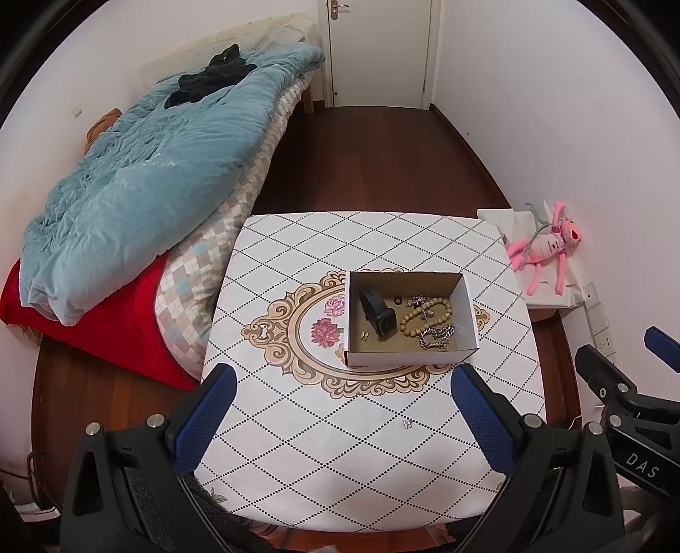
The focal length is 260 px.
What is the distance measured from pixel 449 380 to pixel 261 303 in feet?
1.062

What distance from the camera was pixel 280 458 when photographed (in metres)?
0.297

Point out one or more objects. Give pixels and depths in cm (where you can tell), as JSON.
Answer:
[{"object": "blue quilt", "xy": [149, 170], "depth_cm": 38.6}, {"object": "small metal earring", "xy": [408, 423], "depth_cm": 31.9}, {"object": "black watch", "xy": [378, 315], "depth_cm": 35.3}, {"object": "wooden bead bracelet", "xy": [425, 317]}, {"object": "table", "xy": [340, 468], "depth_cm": 29.1}, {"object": "open white cardboard box", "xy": [408, 362], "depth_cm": 34.0}]

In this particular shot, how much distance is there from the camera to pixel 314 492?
0.891ft

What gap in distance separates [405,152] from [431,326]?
4.672ft

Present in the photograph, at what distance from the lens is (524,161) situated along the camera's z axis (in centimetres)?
86.3

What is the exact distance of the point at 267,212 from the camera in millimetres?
1178

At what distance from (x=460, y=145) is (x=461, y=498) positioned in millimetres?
1905

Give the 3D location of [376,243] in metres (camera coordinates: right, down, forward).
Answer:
(0.064, -0.085, 0.482)

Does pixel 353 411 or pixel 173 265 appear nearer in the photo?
pixel 353 411

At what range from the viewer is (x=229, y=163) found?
499 mm

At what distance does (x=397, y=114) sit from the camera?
5.875 ft

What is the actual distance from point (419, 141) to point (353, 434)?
178.2cm

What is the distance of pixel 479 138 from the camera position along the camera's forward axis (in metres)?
1.231

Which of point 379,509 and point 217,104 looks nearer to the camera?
point 379,509

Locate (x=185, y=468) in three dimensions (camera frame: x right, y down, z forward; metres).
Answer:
(-0.051, 0.058, 0.058)

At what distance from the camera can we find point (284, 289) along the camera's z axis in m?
0.436

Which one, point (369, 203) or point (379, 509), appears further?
point (369, 203)
